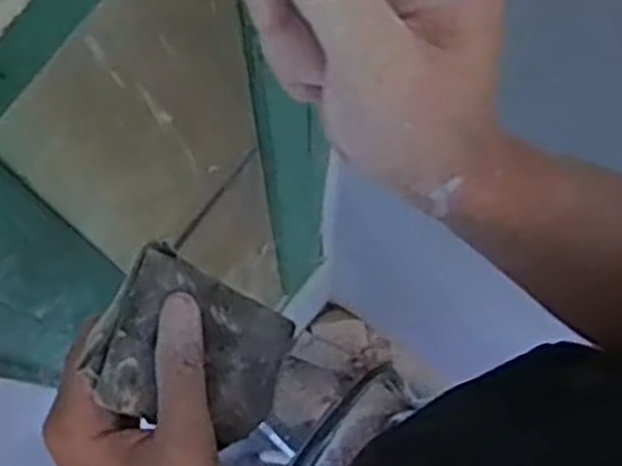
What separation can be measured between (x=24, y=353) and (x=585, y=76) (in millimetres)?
417

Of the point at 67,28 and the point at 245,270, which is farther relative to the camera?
the point at 245,270

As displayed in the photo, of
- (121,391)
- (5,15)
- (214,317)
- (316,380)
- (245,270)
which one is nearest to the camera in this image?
(5,15)

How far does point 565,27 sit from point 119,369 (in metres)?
0.37

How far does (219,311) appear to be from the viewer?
0.42 metres

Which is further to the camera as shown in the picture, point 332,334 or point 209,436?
point 332,334

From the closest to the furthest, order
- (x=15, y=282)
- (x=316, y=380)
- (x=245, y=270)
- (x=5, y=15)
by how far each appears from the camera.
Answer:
(x=5, y=15) → (x=15, y=282) → (x=245, y=270) → (x=316, y=380)

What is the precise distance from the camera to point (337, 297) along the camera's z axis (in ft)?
7.61

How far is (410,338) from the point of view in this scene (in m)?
2.33

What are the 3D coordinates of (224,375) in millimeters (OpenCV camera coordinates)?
(-43, 71, 425)

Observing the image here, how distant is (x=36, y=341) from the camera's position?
0.58m

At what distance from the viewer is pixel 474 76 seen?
10.81 inches

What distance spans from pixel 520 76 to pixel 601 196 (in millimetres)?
225

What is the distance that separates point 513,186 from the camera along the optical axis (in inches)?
12.84

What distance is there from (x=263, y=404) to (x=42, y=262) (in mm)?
188

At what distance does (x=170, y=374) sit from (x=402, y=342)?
199.4 centimetres

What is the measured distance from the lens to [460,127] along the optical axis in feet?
0.91

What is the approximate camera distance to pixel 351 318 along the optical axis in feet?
7.64

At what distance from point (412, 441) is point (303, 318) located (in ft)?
6.09

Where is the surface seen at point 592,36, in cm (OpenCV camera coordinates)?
(17.9, -12.6, 55.9)

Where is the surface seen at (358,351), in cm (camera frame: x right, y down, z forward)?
(12.6, 31.8, 232.9)

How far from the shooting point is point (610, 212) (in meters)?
0.40

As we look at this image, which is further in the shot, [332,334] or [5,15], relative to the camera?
[332,334]
